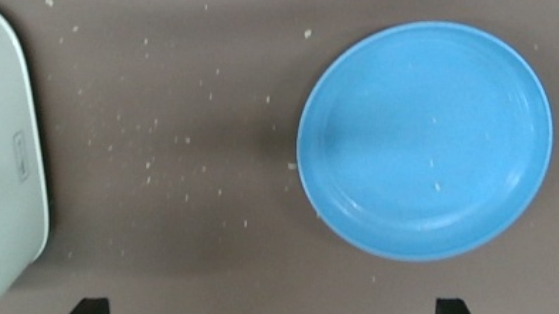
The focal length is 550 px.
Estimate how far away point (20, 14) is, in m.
0.416
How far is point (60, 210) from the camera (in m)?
0.469
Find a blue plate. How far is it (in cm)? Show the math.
Position in the image: (426, 134)
Endpoints: (298, 142), (551, 142)
Apparent size = 551 - 298 = 253 px
Real size ≈ 19.7 cm
Distance from the camera = focal length × real size / apparent size = 550 × 19.7 / 253 = 42.8 cm
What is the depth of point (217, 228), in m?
0.475
